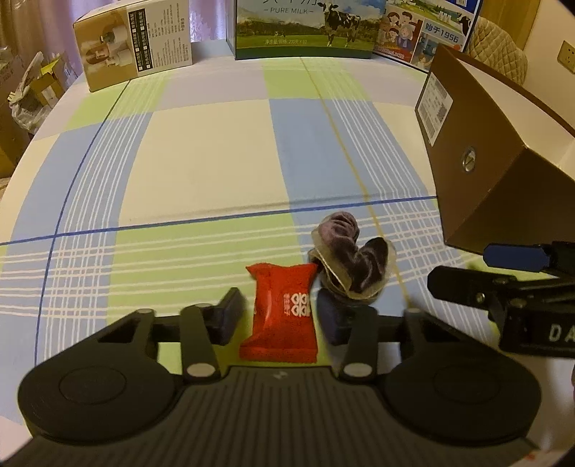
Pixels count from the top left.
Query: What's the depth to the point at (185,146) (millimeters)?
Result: That's 250 millimeters.
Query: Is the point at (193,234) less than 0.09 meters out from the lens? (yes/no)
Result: No
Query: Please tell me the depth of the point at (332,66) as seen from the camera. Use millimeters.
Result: The camera is 392 millimeters from the point at (332,66).
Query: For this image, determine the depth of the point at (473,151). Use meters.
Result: The camera is 0.18 meters from the point at (473,151).
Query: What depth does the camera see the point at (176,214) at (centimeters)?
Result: Estimated at 21 centimeters.
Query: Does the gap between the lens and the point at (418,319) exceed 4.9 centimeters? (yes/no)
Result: Yes
